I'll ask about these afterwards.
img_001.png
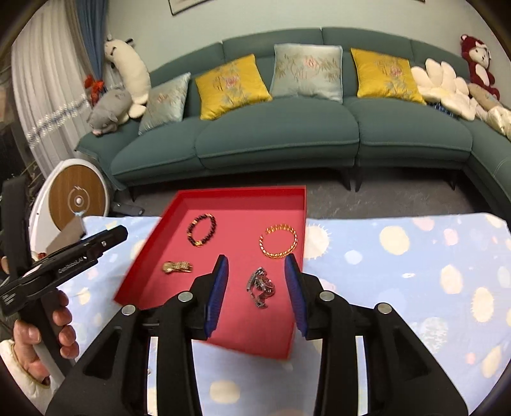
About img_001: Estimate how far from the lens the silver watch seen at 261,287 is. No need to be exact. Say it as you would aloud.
twenty-two centimetres
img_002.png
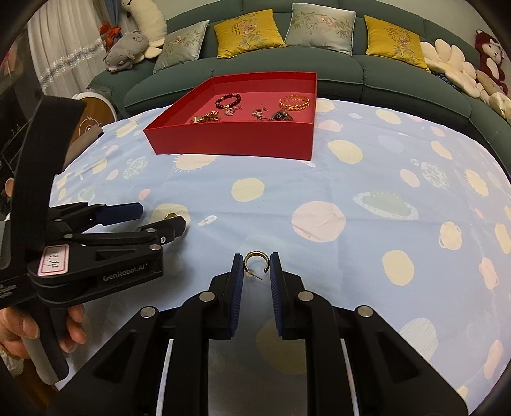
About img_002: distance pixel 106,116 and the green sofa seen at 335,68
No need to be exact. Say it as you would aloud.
one hundred thirty-five centimetres
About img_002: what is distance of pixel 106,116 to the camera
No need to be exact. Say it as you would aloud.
ninety-two centimetres
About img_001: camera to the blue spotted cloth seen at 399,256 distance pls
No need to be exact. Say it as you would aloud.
twenty-two centimetres
